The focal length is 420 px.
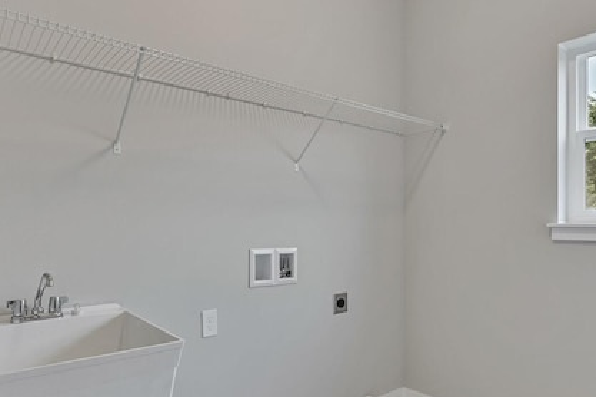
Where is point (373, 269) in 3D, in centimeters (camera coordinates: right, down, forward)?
(45, 43, 246)

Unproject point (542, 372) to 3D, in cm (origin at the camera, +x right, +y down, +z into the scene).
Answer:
(120, 86, 202)

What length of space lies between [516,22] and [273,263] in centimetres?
175

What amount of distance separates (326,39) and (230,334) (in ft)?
5.24

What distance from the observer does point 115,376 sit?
3.35ft

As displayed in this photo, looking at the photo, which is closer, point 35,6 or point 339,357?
point 35,6

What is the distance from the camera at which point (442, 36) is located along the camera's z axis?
8.41 feet

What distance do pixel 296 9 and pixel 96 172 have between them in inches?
51.3

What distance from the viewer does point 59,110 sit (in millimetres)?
1438

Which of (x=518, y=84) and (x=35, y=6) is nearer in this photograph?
(x=35, y=6)

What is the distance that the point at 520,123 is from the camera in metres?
2.19

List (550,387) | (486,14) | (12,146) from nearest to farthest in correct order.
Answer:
(12,146) < (550,387) < (486,14)

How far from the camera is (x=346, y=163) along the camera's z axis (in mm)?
2348

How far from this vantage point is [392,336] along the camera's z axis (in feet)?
8.35

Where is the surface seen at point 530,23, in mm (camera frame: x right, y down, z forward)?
(1156, -860, 2204)

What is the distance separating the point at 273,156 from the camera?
6.64 ft

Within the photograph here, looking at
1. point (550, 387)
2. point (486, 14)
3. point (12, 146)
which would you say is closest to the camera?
point (12, 146)

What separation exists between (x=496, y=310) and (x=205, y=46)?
1.96 meters

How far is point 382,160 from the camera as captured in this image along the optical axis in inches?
100

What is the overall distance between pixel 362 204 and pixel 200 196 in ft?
3.35

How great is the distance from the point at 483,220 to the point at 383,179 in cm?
60

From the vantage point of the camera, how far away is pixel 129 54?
5.22 ft
